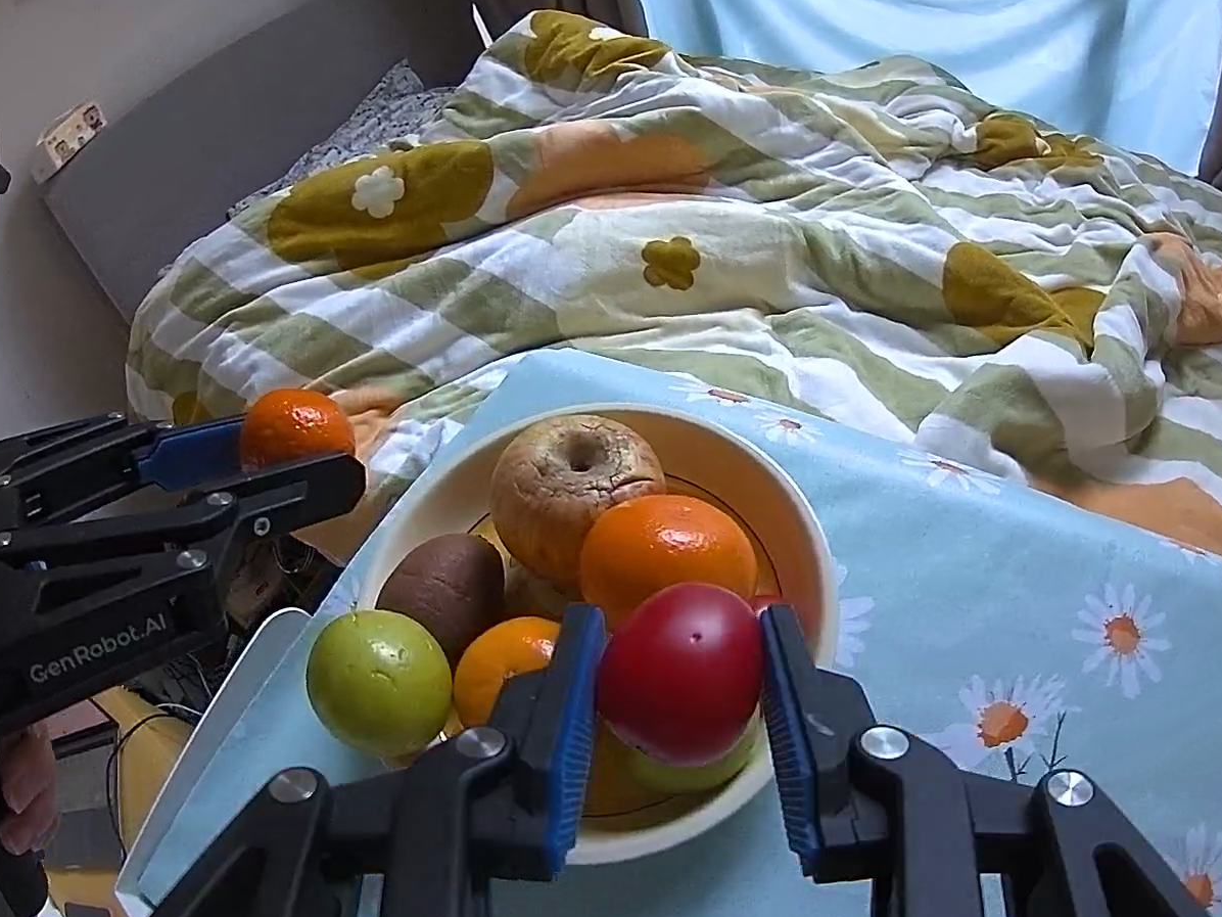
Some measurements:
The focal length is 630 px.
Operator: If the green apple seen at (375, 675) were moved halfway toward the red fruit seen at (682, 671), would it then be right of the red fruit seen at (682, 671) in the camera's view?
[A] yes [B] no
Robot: B
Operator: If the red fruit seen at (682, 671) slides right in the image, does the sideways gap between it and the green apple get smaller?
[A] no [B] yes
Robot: A
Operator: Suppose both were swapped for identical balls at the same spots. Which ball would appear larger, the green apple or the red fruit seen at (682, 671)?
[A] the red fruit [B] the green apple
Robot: A
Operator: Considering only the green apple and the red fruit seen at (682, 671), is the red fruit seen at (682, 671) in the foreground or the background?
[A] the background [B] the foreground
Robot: B
